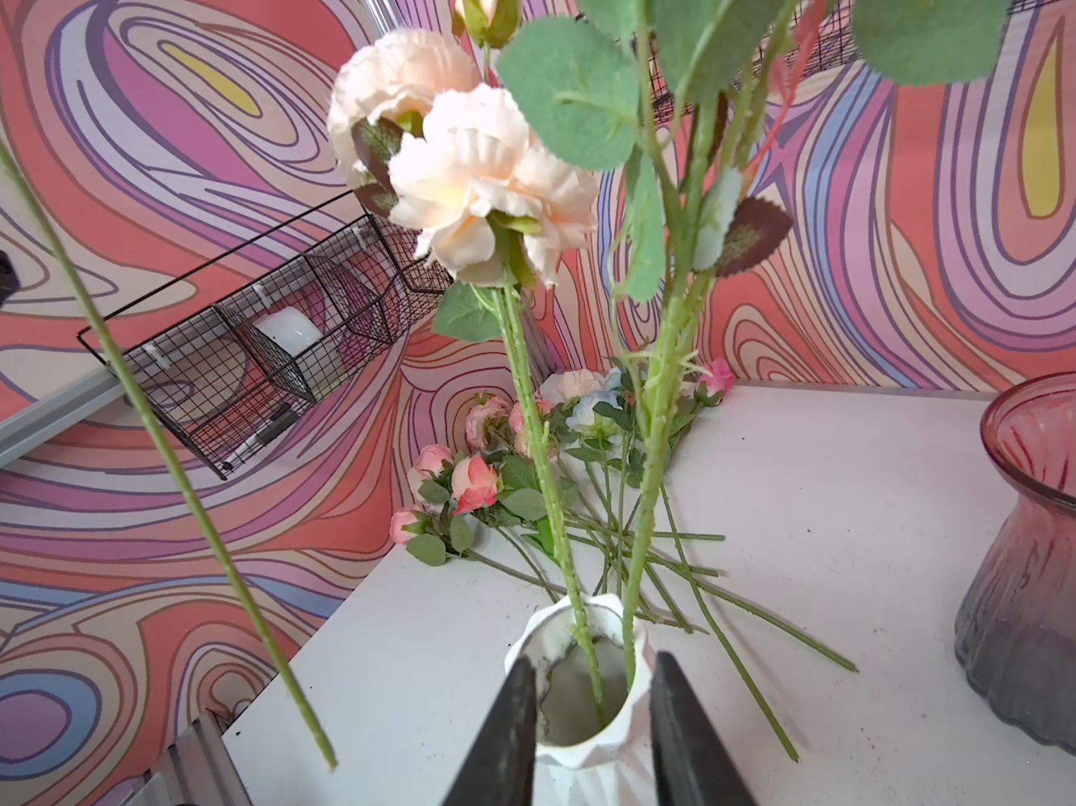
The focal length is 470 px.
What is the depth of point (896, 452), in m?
0.51
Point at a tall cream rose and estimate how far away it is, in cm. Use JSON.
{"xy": [398, 73], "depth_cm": 17.7}
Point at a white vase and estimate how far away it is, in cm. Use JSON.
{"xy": [601, 771], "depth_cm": 19.0}
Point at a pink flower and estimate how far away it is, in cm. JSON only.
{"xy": [476, 482], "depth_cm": 61.5}
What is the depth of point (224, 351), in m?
0.58
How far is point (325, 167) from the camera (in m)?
0.67
